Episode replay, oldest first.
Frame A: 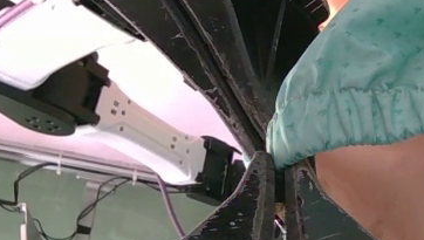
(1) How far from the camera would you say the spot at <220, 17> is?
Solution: 17.3 cm
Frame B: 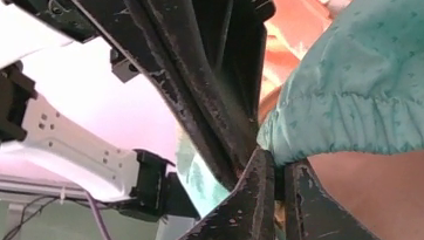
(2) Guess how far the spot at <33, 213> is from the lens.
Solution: 106.3 cm
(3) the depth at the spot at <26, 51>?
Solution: 37.6 cm
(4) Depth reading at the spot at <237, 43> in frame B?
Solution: 20.6 cm
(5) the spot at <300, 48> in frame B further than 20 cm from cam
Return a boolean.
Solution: true
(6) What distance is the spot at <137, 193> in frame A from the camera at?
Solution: 113.4 cm
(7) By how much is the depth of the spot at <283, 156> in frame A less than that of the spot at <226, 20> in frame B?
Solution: 5.7 cm
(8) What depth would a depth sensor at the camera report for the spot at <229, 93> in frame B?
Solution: 17.6 cm
